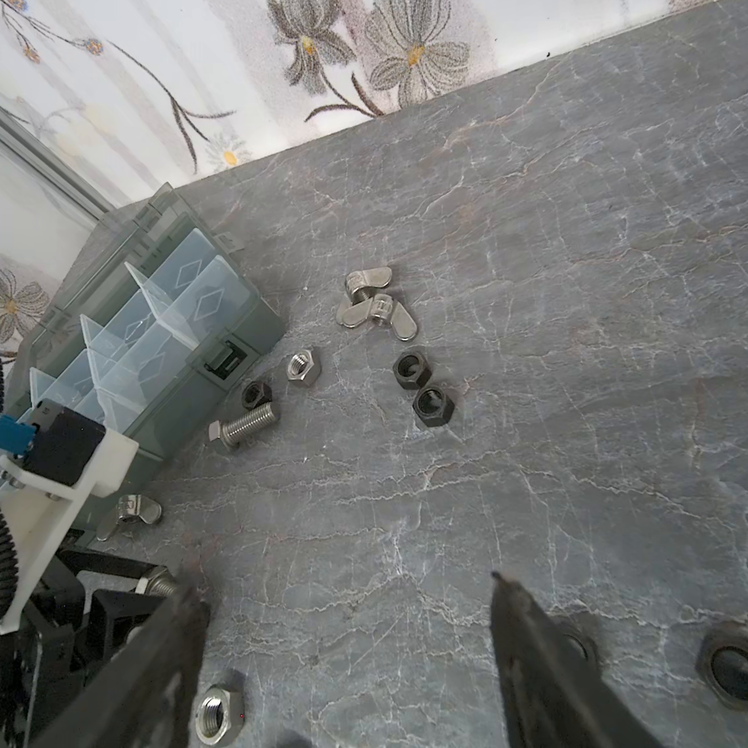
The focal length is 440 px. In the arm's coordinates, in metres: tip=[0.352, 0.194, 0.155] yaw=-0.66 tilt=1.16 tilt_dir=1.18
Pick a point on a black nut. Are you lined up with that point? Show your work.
Black nut: pixel (735, 671)
Where the gripper would land if it went straight down: (509, 653)
Offset right in the image ~ 0.077 m
Offset up in the image ~ -0.008 m
Image right, in the arm's axes = (cos(yaw), sin(yaw)) = (cos(-0.66), sin(-0.66)) = (0.790, -0.613)
Image up, in the arm's axes = (-sin(yaw), cos(yaw)) = (0.613, 0.790)
Move = offset right * image right + offset up * image up = 0.077 * (0.790, -0.613) + (-0.008) * (0.613, 0.790) = (0.056, -0.054) m
New position = tip + move = (0.352, 0.194) + (0.056, -0.054) = (0.408, 0.140) m
Length of the move = sqrt(0.056**2 + (-0.054)**2) = 0.078 m
Lined up (within 0.02 m)? 0.078 >= 0.02, so no
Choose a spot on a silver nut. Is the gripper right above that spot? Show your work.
Silver nut: pixel (218, 714)
Where the gripper would land if it went straight down: (509, 653)
Offset right in the image ~ -0.163 m
Offset up in the image ~ -0.021 m
Image right, in the arm's axes = (cos(yaw), sin(yaw)) = (cos(-0.66), sin(-0.66)) = (0.790, -0.613)
Image up, in the arm's axes = (-sin(yaw), cos(yaw)) = (0.613, 0.790)
Move = offset right * image right + offset up * image up = -0.163 * (0.790, -0.613) + (-0.021) * (0.613, 0.790) = (-0.142, 0.083) m
New position = tip + move = (0.352, 0.194) + (-0.142, 0.083) = (0.210, 0.277) m
Length of the move = sqrt((-0.142)**2 + 0.083**2) = 0.164 m
Lined up (within 0.02 m)? 0.164 >= 0.02, so no
